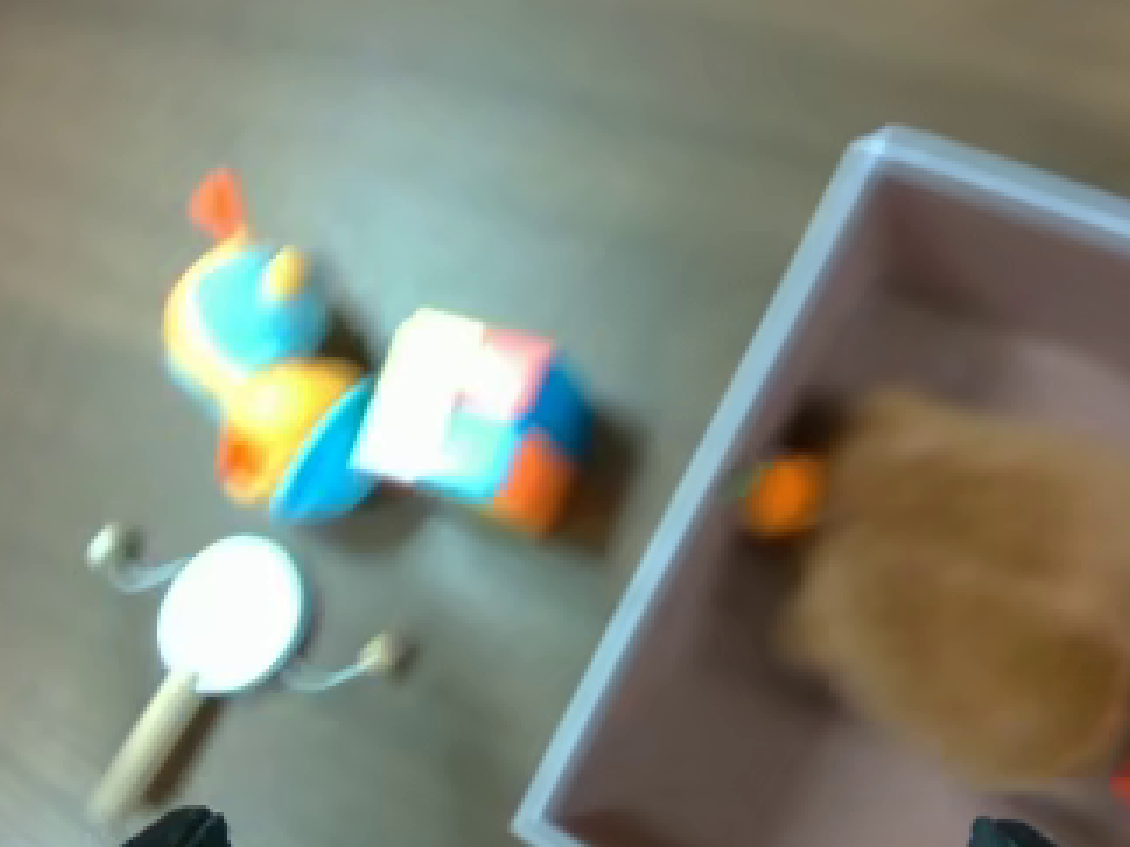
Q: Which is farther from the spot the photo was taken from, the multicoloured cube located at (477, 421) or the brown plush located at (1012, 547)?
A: the multicoloured cube
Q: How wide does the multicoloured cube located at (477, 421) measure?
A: about 2.7 inches
